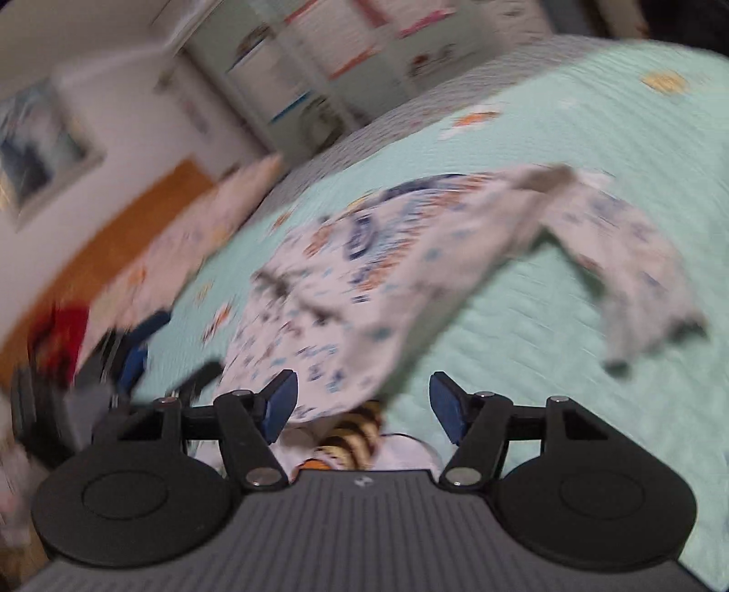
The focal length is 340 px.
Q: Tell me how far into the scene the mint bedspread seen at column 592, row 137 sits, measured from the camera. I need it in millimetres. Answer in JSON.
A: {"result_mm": 302}
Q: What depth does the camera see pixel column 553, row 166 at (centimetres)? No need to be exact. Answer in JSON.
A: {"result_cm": 23}
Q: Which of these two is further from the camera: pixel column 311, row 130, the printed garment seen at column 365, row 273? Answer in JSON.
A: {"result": "pixel column 311, row 130"}
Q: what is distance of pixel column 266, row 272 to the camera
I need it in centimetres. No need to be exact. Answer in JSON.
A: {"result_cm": 49}
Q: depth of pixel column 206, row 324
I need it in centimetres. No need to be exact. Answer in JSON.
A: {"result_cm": 65}
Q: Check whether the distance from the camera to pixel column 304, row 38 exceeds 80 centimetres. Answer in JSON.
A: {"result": true}
